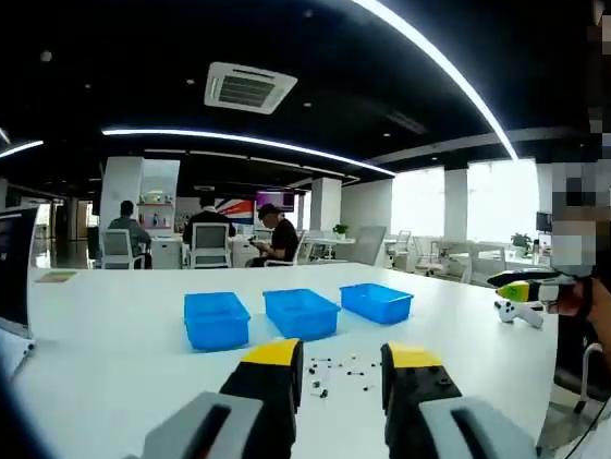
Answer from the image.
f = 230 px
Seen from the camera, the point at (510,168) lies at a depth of 2.68 m.
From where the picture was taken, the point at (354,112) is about 2.87 m away.
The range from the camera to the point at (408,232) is 4.10 m.
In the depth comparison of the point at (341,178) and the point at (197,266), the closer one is the point at (197,266).
